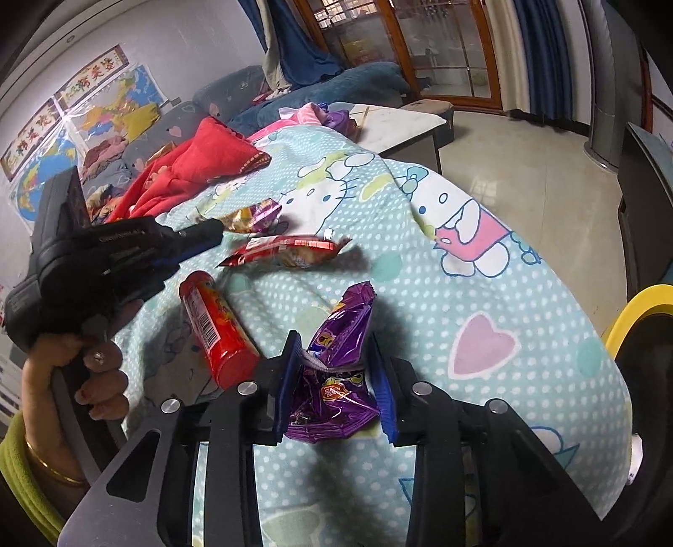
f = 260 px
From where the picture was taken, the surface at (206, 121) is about 36 cm away.
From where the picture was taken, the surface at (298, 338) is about 11 cm away.
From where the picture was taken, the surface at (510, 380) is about 8 cm away.
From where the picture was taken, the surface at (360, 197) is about 20 cm away.
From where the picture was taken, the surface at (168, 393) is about 14 cm away.
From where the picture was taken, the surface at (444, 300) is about 12 cm away.
